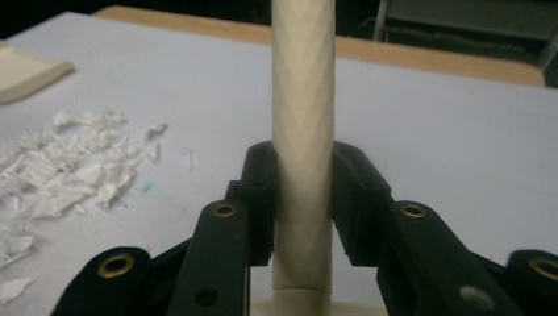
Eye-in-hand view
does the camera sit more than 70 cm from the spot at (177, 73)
No
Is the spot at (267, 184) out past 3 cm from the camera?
Yes
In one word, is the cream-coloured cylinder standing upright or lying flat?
Upright
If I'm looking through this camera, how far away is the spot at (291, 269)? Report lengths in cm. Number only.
9.3
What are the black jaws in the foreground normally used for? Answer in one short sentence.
They are used to grip and hold objects.
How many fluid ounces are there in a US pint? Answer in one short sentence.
There are 16 US fluid ounces in a US pint.
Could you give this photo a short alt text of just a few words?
Black gripper holding a cream patterned cylinder
